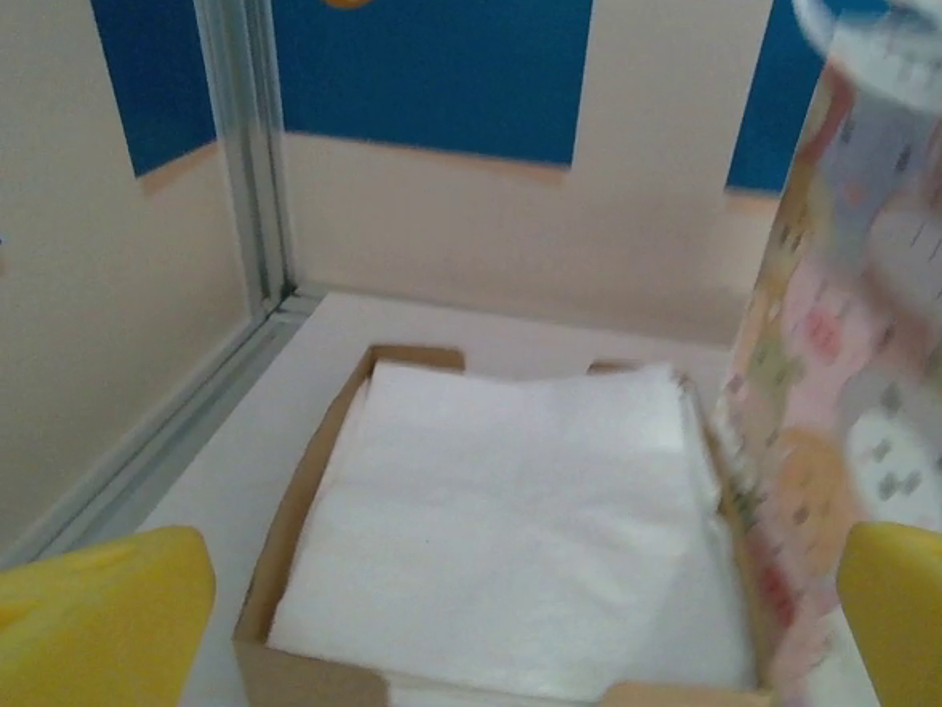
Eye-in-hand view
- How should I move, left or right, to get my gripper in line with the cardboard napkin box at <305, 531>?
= left
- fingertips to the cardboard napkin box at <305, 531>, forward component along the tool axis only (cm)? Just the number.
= 16.4
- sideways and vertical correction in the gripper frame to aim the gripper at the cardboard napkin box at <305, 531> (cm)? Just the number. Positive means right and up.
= (-10.6, -15.5)
